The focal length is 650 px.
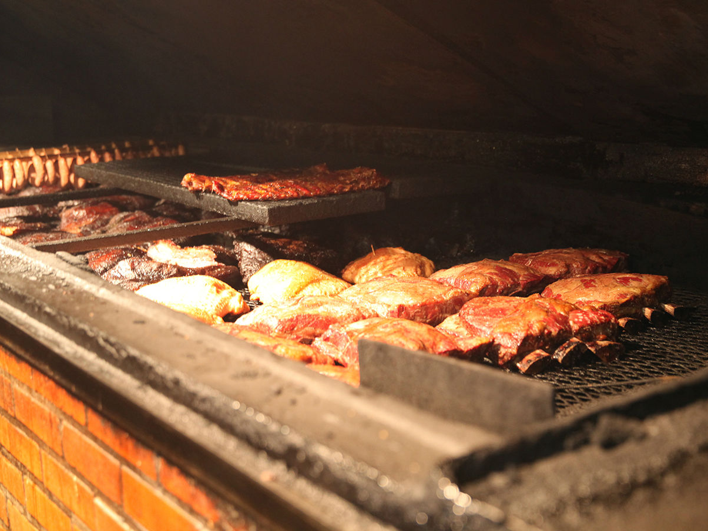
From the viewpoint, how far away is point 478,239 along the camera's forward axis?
4413 mm

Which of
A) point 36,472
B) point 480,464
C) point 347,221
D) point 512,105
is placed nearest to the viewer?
point 480,464

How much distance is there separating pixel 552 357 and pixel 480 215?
2013 millimetres

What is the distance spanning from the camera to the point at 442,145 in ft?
15.2

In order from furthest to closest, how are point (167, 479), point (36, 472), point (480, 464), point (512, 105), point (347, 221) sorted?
point (347, 221), point (512, 105), point (36, 472), point (167, 479), point (480, 464)

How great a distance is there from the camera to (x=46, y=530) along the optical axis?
2391 millimetres

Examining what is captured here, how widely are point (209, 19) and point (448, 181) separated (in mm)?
2137

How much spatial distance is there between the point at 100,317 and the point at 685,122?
290 cm

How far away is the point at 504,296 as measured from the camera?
3131 mm

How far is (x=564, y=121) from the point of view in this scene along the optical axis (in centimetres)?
382

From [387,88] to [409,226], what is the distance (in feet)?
3.12

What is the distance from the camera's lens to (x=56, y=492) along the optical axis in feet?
7.25

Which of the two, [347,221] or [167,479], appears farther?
[347,221]

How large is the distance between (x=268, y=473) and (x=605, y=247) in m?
3.11

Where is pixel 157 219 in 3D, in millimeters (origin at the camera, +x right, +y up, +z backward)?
(-1397, 324, -4601)

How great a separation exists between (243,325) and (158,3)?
3.11 metres

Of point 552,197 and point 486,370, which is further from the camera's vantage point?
point 552,197

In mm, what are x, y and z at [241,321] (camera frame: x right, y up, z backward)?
(-511, -255, -2942)

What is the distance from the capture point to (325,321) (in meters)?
2.87

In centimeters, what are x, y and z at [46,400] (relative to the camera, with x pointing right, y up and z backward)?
(-103, -45, -215)

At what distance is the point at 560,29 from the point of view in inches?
116

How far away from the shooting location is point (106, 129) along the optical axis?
8.13m

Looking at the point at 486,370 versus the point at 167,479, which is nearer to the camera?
the point at 486,370
